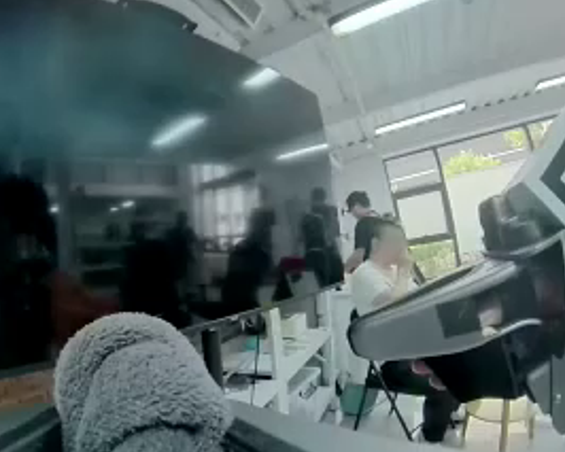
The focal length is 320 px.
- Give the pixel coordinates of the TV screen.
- (75, 183)
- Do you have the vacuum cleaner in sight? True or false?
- false
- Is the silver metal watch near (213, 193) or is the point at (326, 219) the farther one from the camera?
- not in frame
